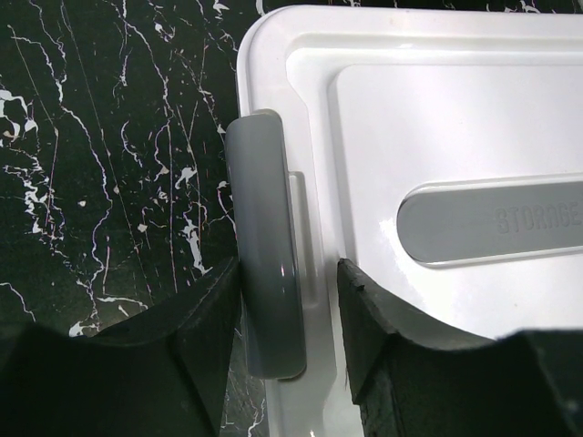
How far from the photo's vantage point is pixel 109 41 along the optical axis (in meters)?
0.29

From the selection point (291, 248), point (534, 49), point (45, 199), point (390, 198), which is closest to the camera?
point (291, 248)

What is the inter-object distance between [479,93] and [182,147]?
8.59 inches

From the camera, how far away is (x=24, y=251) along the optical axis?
26.2 centimetres

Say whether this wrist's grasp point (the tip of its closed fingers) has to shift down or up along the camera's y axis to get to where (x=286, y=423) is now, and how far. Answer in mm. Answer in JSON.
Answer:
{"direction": "down", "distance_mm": 58}

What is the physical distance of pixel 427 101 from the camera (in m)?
0.17

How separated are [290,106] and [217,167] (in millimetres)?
159

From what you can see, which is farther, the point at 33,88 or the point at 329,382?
the point at 33,88

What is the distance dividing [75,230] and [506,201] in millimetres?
289

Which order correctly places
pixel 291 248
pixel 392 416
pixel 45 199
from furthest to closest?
pixel 45 199
pixel 291 248
pixel 392 416

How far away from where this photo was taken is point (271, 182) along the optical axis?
0.14 meters

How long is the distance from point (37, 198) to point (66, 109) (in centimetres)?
7.4

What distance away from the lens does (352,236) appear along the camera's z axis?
0.508 ft

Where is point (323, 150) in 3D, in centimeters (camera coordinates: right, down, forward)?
(1.4, -3.2, 15.9)

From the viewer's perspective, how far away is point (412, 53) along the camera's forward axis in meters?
0.17

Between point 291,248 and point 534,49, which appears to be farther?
point 534,49

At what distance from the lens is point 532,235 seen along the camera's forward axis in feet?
0.56

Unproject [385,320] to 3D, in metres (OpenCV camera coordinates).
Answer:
(0.022, 0.023, 0.084)

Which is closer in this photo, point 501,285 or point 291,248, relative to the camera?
point 291,248

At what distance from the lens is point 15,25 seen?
283 millimetres

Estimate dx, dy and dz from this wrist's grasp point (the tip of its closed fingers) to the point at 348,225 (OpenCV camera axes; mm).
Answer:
(26, -18, 7)

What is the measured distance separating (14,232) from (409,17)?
11.80 inches

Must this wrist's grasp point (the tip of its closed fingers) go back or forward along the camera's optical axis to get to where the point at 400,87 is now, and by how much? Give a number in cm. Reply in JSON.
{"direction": "forward", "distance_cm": 2.1}

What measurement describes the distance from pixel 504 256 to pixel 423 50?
0.11m

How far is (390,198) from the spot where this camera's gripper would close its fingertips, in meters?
0.06

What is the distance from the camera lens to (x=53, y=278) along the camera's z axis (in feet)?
0.86

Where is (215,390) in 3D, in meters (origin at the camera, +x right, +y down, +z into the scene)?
(-0.023, 0.050, 0.104)
